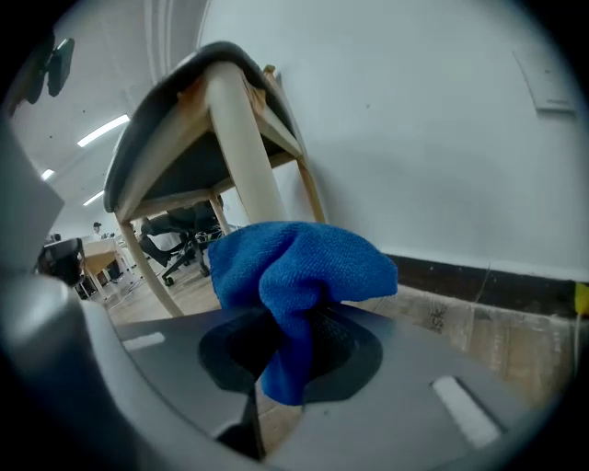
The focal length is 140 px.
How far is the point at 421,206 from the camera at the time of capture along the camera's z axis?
0.190 m

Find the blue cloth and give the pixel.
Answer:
(294, 266)

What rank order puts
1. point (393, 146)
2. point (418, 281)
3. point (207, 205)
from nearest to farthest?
point (393, 146) < point (418, 281) < point (207, 205)

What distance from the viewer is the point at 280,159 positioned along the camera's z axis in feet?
1.133

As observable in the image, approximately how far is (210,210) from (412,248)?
994 millimetres

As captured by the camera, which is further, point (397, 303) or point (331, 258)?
point (397, 303)

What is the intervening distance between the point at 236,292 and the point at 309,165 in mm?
355

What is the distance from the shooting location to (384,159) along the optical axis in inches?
8.28

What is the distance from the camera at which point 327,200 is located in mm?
367

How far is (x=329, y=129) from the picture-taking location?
0.266 metres

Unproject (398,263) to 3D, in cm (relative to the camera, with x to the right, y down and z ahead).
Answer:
(23.4, 7.2, 26.2)

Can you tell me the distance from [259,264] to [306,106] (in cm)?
38.7

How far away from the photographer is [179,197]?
31.9 centimetres

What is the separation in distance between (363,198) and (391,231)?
0.092 metres

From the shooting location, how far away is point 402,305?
0.225m

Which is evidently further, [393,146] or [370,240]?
[370,240]

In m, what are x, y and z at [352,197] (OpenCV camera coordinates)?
(0.137, -0.079, 0.302)

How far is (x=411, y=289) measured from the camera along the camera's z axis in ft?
0.804
